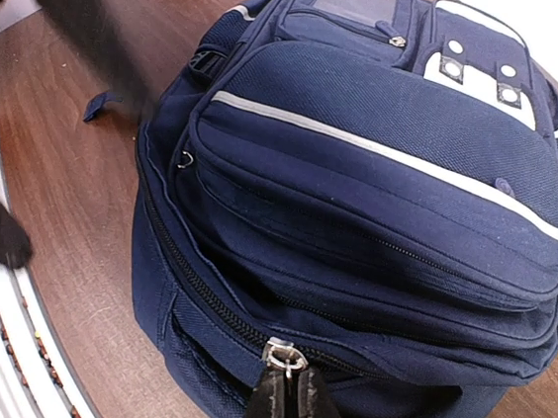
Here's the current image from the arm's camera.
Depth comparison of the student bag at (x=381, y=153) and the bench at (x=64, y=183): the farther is the bench.
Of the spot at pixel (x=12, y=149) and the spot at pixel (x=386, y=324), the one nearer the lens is the spot at pixel (x=386, y=324).
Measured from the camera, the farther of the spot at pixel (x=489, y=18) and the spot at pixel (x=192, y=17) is the spot at pixel (x=192, y=17).
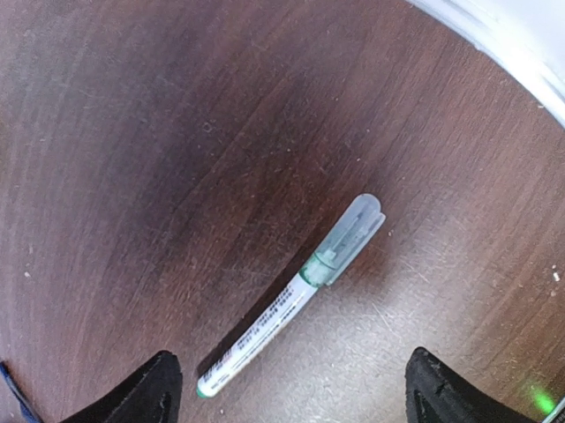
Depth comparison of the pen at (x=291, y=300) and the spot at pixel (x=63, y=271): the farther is the spot at pixel (x=63, y=271).
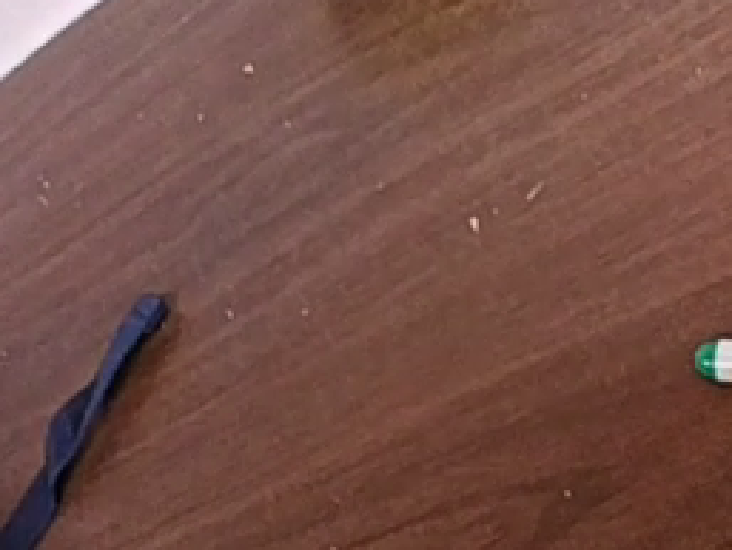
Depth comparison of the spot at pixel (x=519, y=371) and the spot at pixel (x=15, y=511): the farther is the spot at pixel (x=15, y=511).
